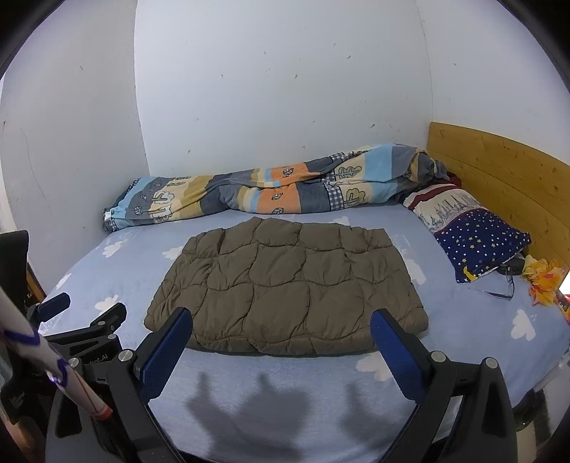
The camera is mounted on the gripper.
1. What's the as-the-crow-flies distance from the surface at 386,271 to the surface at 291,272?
7.5 inches.
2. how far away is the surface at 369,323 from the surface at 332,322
2.5 inches.
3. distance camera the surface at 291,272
15.2 inches.
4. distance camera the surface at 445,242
22.8 inches.
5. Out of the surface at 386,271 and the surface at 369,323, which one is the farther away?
The surface at 386,271.
